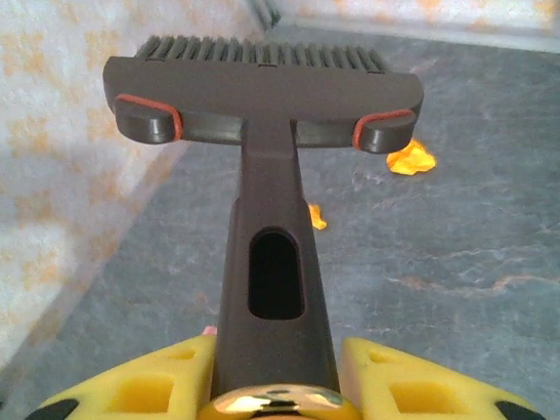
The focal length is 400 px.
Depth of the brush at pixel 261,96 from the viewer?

16.3 centimeters

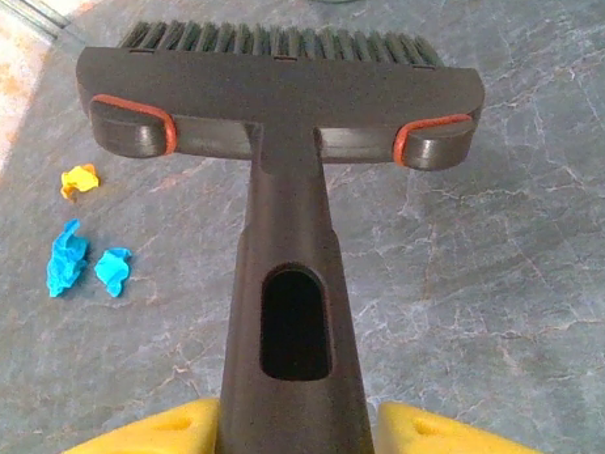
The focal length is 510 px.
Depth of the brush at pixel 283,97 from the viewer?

16.3 centimeters

